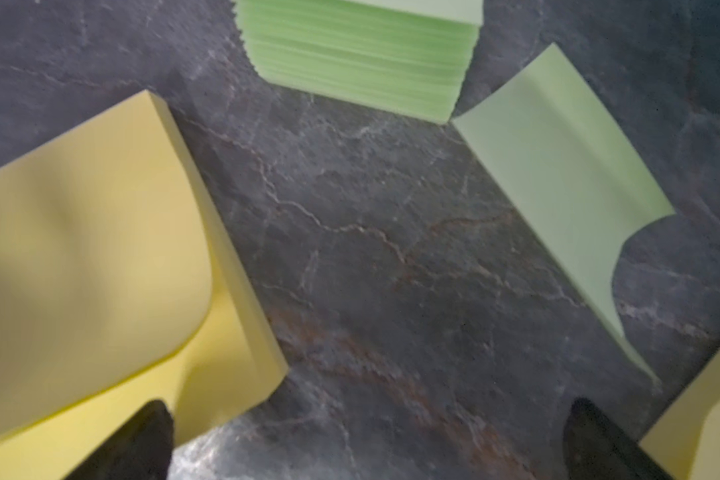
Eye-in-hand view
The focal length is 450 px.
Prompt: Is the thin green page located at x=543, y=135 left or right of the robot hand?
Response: Right.

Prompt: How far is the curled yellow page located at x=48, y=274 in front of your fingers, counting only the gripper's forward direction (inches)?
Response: 1.1 in.

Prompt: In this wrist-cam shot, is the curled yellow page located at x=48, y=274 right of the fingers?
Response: No.

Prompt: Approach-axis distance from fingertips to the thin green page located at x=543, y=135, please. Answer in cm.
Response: 5.2 cm.

